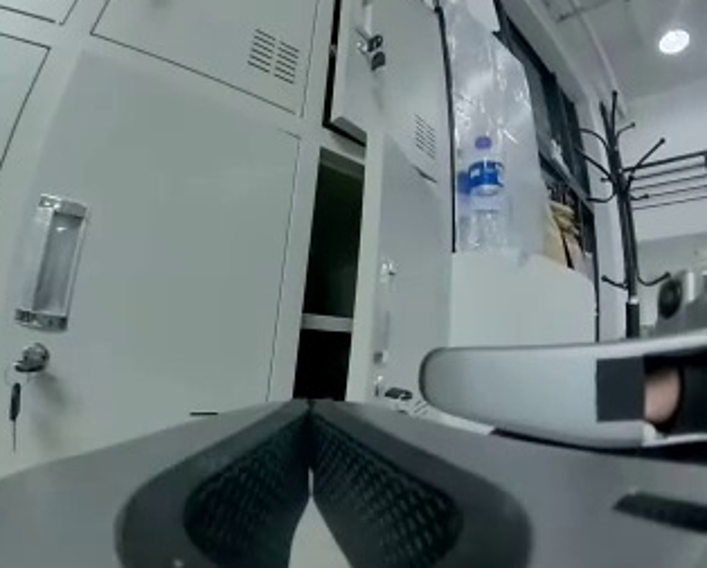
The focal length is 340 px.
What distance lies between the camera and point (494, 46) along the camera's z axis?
794 millimetres

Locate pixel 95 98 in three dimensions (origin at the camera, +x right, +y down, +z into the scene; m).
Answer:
(-0.233, -0.168, 0.228)

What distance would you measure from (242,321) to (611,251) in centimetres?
537.5

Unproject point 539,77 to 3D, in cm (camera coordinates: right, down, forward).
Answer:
(267.0, -273.1, 400.6)

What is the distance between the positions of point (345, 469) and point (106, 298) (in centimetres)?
25.7

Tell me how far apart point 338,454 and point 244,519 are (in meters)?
0.033

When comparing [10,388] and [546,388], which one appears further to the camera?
[10,388]

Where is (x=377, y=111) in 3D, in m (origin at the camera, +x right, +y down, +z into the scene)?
(0.039, -0.239, 0.441)

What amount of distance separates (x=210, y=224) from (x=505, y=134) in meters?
0.741

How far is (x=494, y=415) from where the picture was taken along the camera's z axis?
4.00 inches

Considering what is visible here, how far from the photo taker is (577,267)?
1.458 metres

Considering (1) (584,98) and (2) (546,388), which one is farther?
(1) (584,98)

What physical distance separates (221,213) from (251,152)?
0.258 feet

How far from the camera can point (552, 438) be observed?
9.4cm

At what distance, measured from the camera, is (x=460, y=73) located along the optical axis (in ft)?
2.123

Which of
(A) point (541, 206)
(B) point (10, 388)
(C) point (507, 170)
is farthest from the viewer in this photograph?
(A) point (541, 206)

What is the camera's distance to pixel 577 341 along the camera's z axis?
0.662 m

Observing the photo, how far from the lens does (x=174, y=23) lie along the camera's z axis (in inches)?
10.72

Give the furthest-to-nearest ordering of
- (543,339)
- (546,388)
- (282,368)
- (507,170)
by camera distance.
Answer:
(507,170), (543,339), (282,368), (546,388)

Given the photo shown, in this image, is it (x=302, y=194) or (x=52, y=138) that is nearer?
(x=52, y=138)

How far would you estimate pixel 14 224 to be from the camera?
0.191 metres

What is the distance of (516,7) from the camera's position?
3157 mm

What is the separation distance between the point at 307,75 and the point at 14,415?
0.487m
